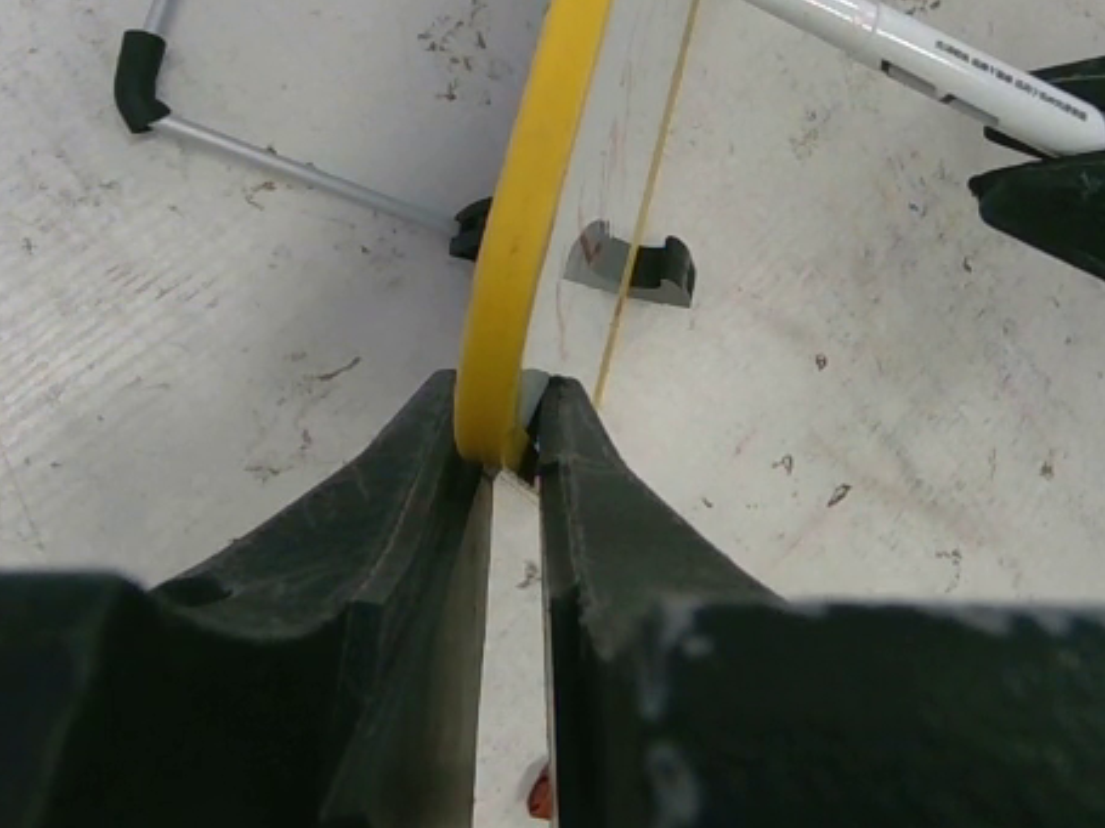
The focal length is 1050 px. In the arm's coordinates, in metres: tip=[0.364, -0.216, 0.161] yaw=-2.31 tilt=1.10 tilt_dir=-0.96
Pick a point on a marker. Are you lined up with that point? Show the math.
Marker: at (933, 64)
Spot straight below the gripper: (308, 425)
Gap right in the image ≈ 0.066 m
Gap up in the image ≈ 0.054 m
Image right, in the arm's axes = (cos(yaw), sin(yaw)) = (cos(-2.31), sin(-2.31)) = (-0.674, -0.739)
Image up, in the arm's axes = (-sin(yaw), cos(yaw)) = (0.739, -0.674)
Move = gap right × image right + gap up × image up = 0.066 × (-0.674, -0.739) + 0.054 × (0.739, -0.674) = (-0.005, -0.085) m
Target = tip + move = (0.364, -0.216) + (-0.005, -0.085) = (0.359, -0.301) m
Length of the move = √((-0.005)² + (-0.085)²) = 0.085 m
Lined up (within 0.02 m)? 0.085 ≥ 0.02, so no
